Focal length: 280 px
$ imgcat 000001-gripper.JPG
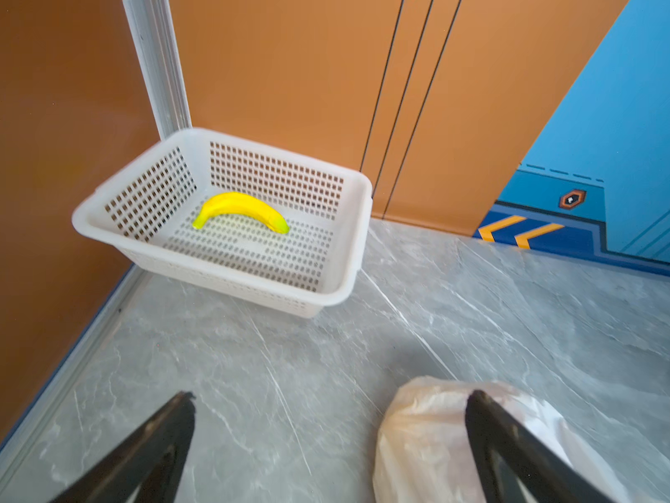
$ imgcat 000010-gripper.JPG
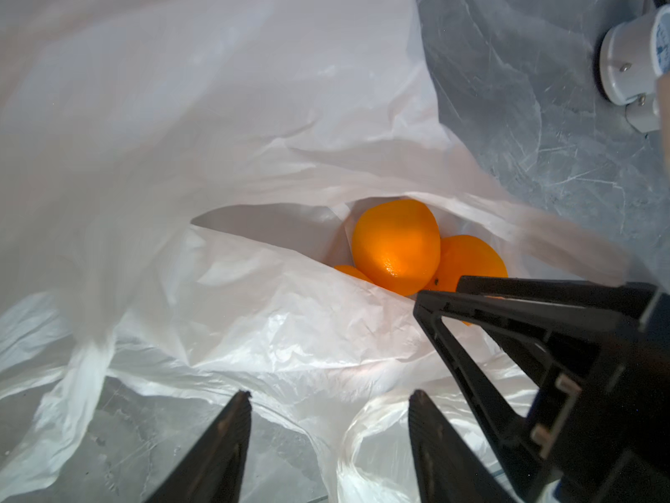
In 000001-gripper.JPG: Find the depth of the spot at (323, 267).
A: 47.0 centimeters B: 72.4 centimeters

A

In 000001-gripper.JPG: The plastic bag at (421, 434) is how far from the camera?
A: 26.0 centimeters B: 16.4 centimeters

A

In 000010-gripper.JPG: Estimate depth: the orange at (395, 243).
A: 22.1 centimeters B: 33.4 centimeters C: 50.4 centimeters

A

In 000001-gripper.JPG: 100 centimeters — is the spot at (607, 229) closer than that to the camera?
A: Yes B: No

A

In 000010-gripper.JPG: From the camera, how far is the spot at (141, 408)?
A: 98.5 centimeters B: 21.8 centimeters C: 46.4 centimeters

B

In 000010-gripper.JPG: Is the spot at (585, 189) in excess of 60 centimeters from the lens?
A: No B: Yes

A

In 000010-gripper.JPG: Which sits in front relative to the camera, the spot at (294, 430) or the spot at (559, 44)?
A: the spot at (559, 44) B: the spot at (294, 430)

B

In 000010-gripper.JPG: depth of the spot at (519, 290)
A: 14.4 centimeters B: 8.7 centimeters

A

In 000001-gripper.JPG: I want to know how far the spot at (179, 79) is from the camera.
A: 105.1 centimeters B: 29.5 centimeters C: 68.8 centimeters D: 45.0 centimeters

D

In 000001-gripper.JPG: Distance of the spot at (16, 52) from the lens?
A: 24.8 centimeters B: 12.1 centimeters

A

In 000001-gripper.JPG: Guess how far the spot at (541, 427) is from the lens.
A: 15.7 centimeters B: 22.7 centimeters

B

